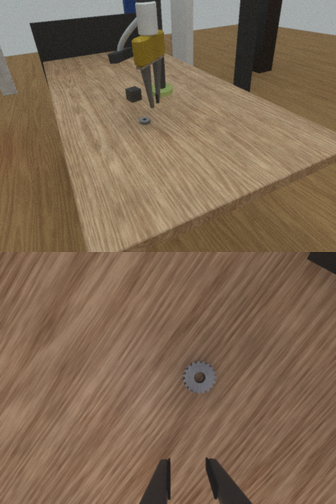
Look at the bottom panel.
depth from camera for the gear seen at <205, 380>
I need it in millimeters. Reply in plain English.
The gear seen at <205, 380> appears at a camera distance of 176 millimeters.

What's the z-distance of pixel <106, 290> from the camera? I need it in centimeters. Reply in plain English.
Pixel <106, 290> has a depth from the camera of 17.3 centimeters.

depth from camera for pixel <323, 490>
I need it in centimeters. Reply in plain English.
The z-distance from the camera to pixel <323, 490> is 20.5 centimeters.

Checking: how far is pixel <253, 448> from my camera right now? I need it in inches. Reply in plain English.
Pixel <253, 448> has a depth from the camera of 7.8 inches.

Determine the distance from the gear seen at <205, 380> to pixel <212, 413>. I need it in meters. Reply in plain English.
The gear seen at <205, 380> and pixel <212, 413> sit about 0.040 meters from each other.

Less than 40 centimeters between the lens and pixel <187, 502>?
Yes

